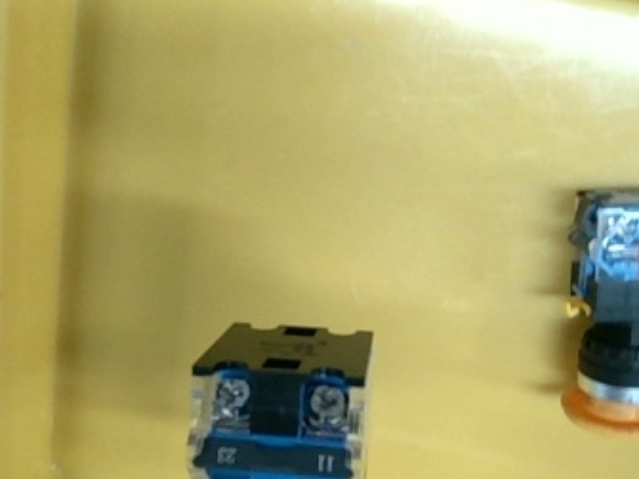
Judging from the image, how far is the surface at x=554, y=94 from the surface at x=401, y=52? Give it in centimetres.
5 centimetres.
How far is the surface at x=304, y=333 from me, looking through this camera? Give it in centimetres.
14 centimetres.
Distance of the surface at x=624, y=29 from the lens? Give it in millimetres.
230 millimetres.
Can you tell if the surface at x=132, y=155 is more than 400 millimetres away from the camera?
Nope.
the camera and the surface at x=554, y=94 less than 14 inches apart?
Yep.
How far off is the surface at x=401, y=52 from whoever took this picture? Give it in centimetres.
24 centimetres.
